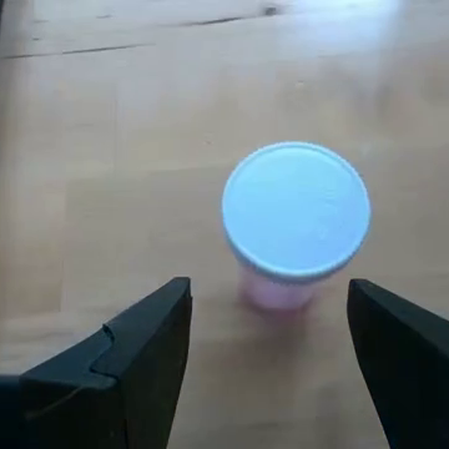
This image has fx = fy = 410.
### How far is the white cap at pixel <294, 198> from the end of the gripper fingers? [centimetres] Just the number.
4.5

